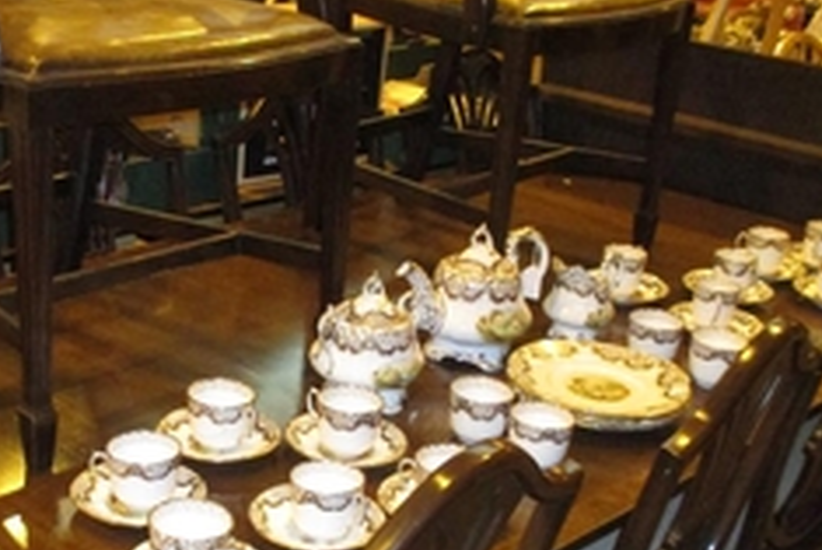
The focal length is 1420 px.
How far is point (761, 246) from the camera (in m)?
2.502
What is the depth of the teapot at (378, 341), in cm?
181.7
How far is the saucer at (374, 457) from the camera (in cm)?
170.1
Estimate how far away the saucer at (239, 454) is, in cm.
169.9
